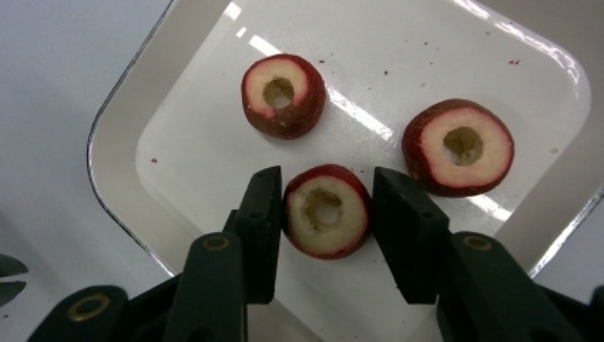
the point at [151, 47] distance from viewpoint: 4.7 inches
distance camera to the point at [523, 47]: 4.1 inches
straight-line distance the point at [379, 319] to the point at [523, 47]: 4.2 inches
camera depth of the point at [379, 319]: 4.3 inches
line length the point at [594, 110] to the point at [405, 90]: 2.3 inches
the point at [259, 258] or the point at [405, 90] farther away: the point at [405, 90]
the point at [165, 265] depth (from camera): 4.3 inches
